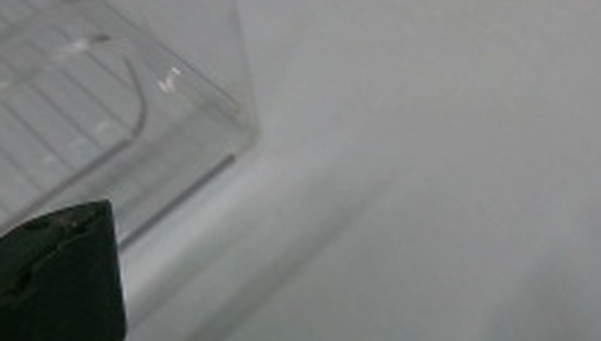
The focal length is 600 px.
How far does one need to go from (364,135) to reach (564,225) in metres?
0.066

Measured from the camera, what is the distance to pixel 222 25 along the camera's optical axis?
21.8cm

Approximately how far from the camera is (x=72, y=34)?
0.220 metres

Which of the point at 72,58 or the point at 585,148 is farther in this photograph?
the point at 72,58

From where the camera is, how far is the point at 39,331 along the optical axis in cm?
7.3

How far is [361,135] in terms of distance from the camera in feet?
0.618

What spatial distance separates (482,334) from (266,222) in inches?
2.66

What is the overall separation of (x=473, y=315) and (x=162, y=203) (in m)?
0.094

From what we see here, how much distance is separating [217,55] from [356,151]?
6.2cm

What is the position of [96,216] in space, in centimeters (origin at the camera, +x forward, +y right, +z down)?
(8.7, -2.9, 0.7)

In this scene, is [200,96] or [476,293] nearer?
[476,293]

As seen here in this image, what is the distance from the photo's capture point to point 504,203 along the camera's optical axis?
0.171 m

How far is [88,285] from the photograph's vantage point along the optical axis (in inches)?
3.27

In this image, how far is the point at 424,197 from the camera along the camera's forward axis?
0.572 ft

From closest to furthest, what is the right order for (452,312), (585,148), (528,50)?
1. (452,312)
2. (585,148)
3. (528,50)

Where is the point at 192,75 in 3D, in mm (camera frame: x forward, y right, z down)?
(206, -36, -32)

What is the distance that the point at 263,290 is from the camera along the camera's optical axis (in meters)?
0.161

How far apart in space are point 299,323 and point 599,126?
11.6 cm

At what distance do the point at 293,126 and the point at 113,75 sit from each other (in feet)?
0.213

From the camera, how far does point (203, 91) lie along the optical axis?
201 millimetres

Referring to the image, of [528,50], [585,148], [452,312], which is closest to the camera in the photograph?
[452,312]

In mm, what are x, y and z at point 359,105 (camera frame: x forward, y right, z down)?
(195, 20, -21)

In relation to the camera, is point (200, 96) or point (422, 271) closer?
point (422, 271)
